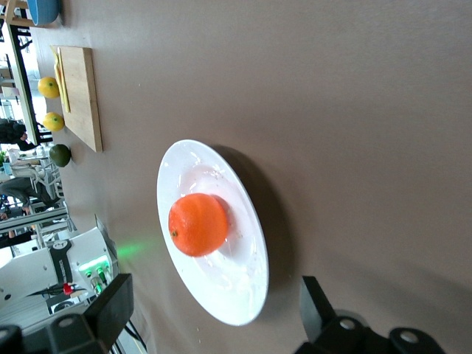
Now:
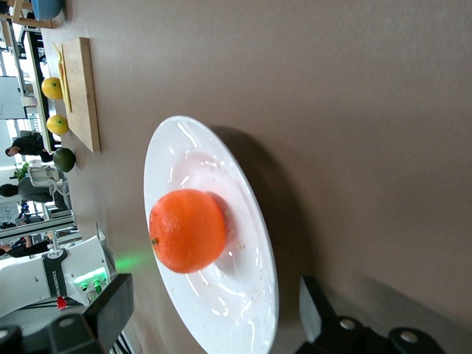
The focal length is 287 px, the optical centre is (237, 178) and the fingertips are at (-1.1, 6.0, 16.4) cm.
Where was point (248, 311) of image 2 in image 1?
[245, 283]
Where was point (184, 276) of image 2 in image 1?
[192, 260]
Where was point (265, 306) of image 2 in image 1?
[258, 279]
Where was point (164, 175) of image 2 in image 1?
[174, 181]
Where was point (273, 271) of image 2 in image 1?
[265, 254]
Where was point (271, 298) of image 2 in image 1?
[263, 273]
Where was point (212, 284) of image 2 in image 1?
[216, 265]
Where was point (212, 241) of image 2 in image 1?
[218, 233]
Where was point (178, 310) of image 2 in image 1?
[187, 286]
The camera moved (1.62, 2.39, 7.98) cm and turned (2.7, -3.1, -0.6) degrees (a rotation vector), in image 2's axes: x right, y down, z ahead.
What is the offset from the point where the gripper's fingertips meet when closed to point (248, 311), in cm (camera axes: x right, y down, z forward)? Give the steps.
In image 1: (245, 283)
Lens distortion: small
With the camera's turn undone = (245, 283) rotated by (-2.7, 3.1, 0.6) degrees = (260, 299)
Shift in x = 260 − 248 = 12 px
Pixels from centre = 260 − 237 = 23 px
Depth = (focal length × move right − pixels from centre × move ahead) ÷ shift = (287 × 1.62 − 23 × 7.98) ÷ 12 = (464.94 − 183.54) ÷ 12 = 281.4 ÷ 12 = 23.4 cm
Right of the camera = (x − centre x) × depth ÷ focal length = (248 − 237) × 23.4 ÷ 287 = 0.9 cm
Down from the camera = (y − centre y) × depth ÷ focal length = (311 − 178) × 23.4 ÷ 287 = 10.8 cm
From the fingertips = (right, down, depth) − fingertips = (0.9, 10.8, 23.4) − (-1.1, 6.0, 16.4) = (2.0, 4.8, 7.0) cm
Is that point where the fingertips would close? no
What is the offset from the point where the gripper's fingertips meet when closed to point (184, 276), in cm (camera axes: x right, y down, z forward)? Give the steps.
In image 1: (192, 260)
Lens distortion: small
With the camera's turn undone = (192, 260) rotated by (-2.7, 3.1, 0.6) degrees = (206, 274)
Shift in x = 206 − 184 = 22 px
Pixels from centre = 206 − 237 = -31 px
Depth = (focal length × move right − pixels from centre × move ahead) ÷ shift = (287 × 1.62 − (-31) × 7.98) ÷ 22 = (464.94 − (-247.38)) ÷ 22 = 712.32 ÷ 22 = 32.4 cm
Right of the camera = (x − centre x) × depth ÷ focal length = (184 − 237) × 32.4 ÷ 287 = -6.0 cm
Down from the camera = (y − centre y) × depth ÷ focal length = (276 − 178) × 32.4 ÷ 287 = 11.1 cm
From the fingertips = (right, down, depth) − fingertips = (-6.0, 11.1, 32.4) − (-1.1, 6.0, 16.4) = (-4.9, 5.1, 16.0) cm
Is that point where the fingertips would close? no
